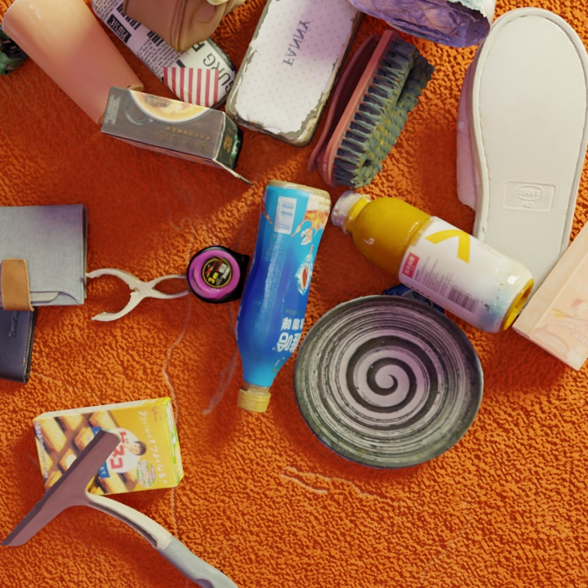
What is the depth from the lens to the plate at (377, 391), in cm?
71.8
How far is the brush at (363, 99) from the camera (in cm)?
69.5
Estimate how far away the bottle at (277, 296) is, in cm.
71.2
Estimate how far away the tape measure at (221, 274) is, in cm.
72.9
